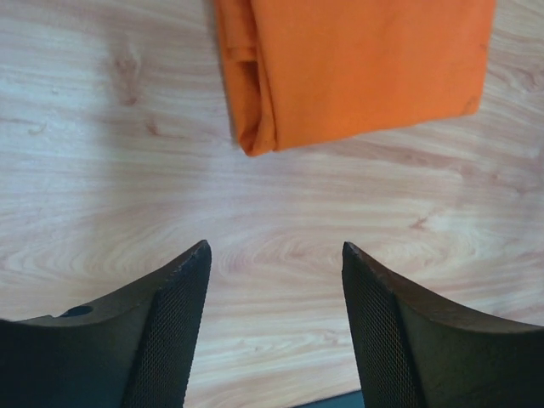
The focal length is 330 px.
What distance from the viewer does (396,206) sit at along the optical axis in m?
0.308

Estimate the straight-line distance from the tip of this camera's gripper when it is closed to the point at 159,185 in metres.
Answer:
0.103

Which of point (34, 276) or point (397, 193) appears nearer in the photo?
point (34, 276)

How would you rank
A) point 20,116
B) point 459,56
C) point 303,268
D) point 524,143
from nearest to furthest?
point 20,116 → point 459,56 → point 303,268 → point 524,143

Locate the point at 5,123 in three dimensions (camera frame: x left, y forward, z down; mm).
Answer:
(140, 169, -43)

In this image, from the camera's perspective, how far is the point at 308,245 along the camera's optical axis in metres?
0.279

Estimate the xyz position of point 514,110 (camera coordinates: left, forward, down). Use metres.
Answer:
(-0.243, 0.337, -0.098)

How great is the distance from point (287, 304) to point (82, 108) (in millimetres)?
212

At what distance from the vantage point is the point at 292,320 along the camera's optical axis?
299mm

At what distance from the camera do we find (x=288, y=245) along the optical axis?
0.270 m

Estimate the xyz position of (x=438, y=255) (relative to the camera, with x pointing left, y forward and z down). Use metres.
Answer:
(-0.175, 0.359, 0.053)

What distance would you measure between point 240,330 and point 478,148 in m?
0.289

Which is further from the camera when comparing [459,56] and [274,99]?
[459,56]

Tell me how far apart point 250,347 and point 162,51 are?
0.777 ft

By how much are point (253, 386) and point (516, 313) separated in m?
0.414

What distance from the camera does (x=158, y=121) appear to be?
20.0cm

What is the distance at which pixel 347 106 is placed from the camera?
22.3 cm

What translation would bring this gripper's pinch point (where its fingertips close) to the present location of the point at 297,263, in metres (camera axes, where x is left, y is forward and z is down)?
(-0.018, 0.131, 0.027)

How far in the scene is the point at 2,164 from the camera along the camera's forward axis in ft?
0.570

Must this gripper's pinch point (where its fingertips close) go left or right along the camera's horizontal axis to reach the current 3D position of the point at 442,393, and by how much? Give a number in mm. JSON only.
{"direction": "right", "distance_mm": 33}

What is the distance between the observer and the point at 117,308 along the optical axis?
0.076 metres

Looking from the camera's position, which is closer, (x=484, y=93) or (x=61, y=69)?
(x=61, y=69)

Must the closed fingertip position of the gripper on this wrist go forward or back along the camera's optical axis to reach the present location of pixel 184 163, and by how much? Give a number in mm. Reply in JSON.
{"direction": "forward", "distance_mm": 65}

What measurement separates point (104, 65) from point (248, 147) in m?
0.092

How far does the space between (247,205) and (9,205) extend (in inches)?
5.53

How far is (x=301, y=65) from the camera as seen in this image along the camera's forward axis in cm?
19.6

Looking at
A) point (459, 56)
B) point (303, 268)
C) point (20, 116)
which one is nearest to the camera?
point (20, 116)
